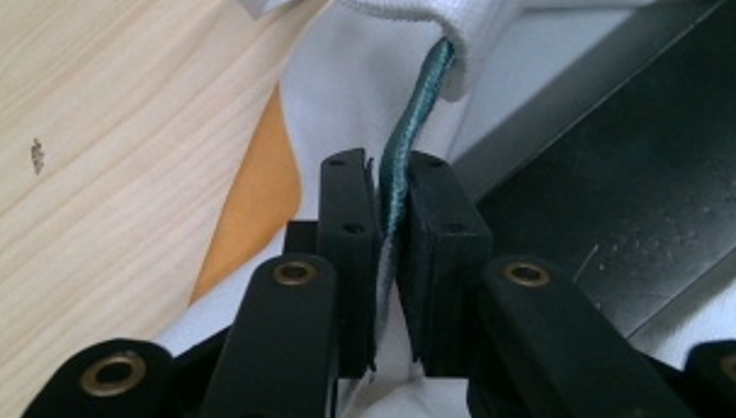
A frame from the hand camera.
the surface at <268, 317>-the surface at <210, 120> closer to camera - the surface at <268, 317>
spatial distance the surface at <268, 317> to the surface at <193, 93> - 17.5 centimetres
measured depth of the surface at <178, 176> - 21.2 centimetres
the surface at <193, 93> depth - 21.8 centimetres
